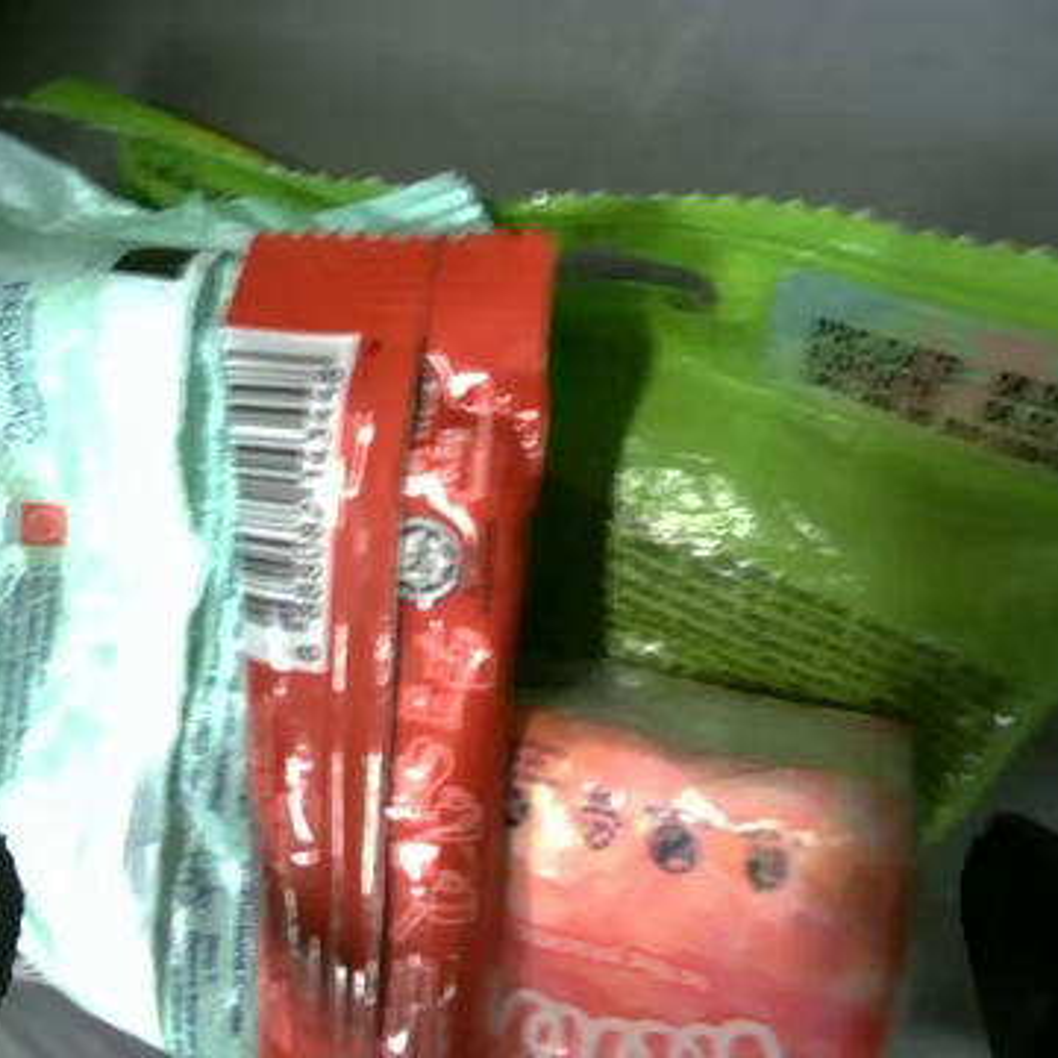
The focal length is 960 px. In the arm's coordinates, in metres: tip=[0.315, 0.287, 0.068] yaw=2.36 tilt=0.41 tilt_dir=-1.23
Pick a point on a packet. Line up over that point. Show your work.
Packet: at (921, 439)
Where the gripper would land: (487, 869)
Gap right in the picture ≈ 0.037 m
Gap up in the picture ≈ 0.039 m
Picture right, in the arm's axes = (cos(yaw), sin(yaw)) = (cos(2.36), sin(2.36)) = (-0.710, 0.704)
Picture up, in the arm's axes = (-sin(yaw), cos(yaw)) = (-0.704, -0.710)
Move = gap right * picture right + gap up * picture up = 0.037 * (-0.710, 0.704) + 0.039 * (-0.704, -0.710) = (-0.054, -0.002) m
Target = tip + move = (0.315, 0.287) + (-0.054, -0.002) = (0.261, 0.285) m
Length of the move = sqrt((-0.054)^2 + (-0.002)^2) = 0.054 m
Lined up to begin with (within 0.02 m)? 0.054 >= 0.02, so no
